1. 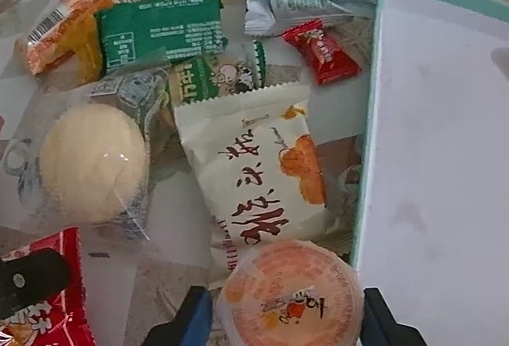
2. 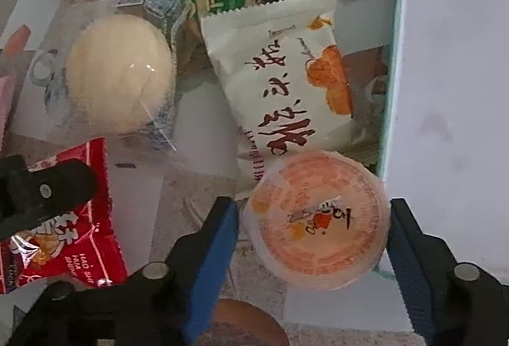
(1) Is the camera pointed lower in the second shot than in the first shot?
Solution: yes
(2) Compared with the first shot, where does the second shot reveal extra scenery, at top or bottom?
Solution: bottom
